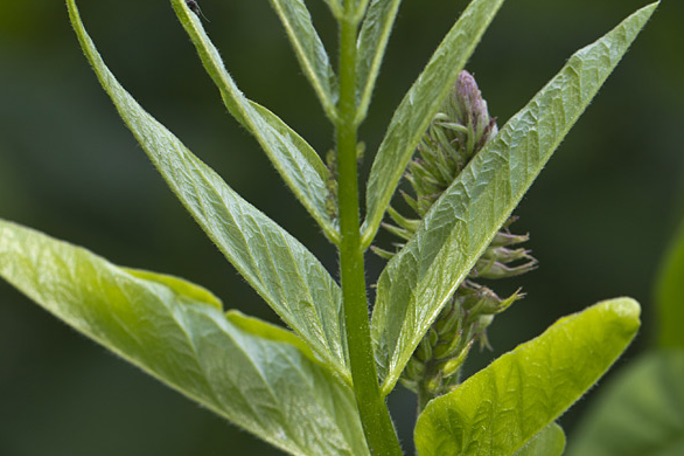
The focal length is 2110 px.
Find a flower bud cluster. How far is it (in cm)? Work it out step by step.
Pixel: (493, 261)
Edge pixels: (447, 391), (461, 71)
Apparent size = √((461 − 447)² + (391 − 71)²) = 320 px
Real size ≈ 2.8 cm
Depth = focal length × real size ÷ apparent size = 2110 × 2.8 ÷ 320 = 18.5 cm
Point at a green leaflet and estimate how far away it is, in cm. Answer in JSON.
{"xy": [189, 349], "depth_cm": 18.8}
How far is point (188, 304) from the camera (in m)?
0.19
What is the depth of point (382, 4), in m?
0.17
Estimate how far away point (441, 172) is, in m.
0.18
